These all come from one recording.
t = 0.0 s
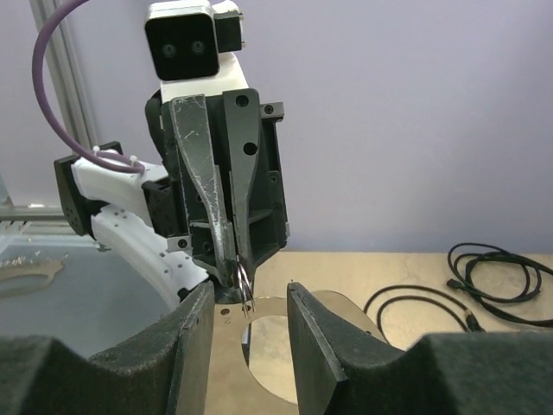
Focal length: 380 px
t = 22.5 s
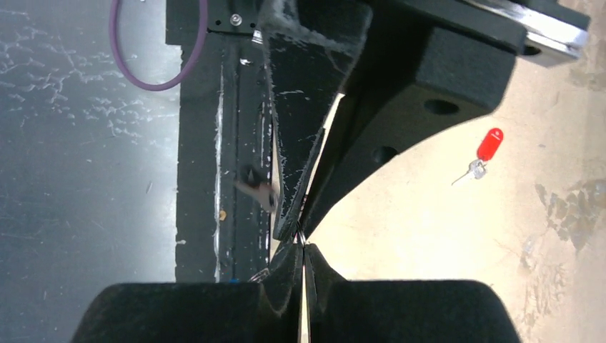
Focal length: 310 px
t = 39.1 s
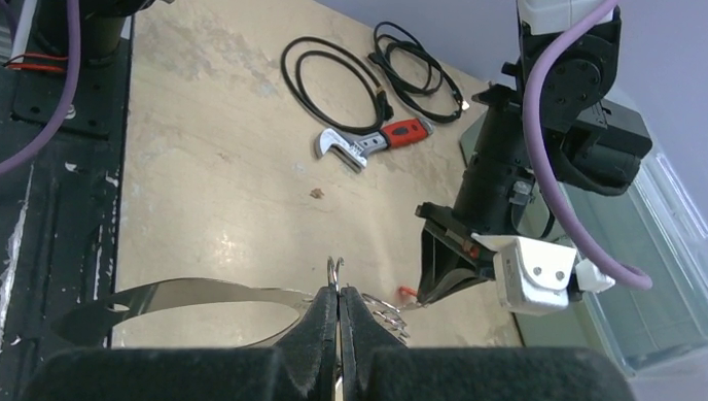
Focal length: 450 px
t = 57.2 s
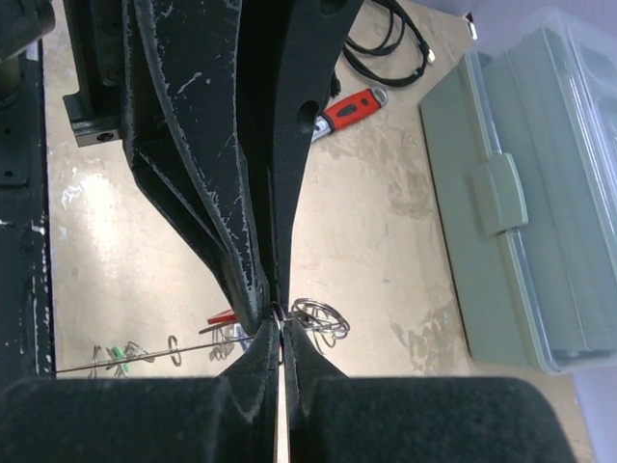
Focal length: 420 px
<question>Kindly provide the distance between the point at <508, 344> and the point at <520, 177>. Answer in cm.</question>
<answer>20.4 centimeters</answer>
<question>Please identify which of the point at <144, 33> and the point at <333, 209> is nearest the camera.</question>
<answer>The point at <144, 33></answer>
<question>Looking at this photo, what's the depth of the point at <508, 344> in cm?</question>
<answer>51.6 centimeters</answer>
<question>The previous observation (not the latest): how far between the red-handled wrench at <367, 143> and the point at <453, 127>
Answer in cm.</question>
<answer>24.9 centimeters</answer>
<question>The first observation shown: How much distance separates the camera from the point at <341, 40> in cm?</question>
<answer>59.0 centimeters</answer>
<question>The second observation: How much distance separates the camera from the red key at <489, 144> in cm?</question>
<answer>41.7 centimeters</answer>
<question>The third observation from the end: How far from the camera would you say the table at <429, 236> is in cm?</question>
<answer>41.4 centimeters</answer>
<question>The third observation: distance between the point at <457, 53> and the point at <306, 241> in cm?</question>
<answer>61.5 centimeters</answer>
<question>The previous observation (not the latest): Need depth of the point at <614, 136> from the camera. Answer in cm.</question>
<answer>34.0 centimeters</answer>
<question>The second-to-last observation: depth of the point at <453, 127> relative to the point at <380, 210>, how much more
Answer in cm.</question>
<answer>22.2 centimeters</answer>
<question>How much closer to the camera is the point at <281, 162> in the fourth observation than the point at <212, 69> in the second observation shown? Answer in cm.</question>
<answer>25.2 centimeters</answer>
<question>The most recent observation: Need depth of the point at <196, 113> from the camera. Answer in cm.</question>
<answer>9.9 centimeters</answer>
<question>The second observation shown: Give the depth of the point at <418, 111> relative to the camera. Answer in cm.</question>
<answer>7.7 centimeters</answer>
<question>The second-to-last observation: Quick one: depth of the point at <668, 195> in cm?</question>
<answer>56.6 centimeters</answer>
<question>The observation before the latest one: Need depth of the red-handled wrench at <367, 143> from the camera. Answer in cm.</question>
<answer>58.6 centimeters</answer>
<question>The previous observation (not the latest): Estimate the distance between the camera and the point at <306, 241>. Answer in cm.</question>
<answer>46.0 centimeters</answer>
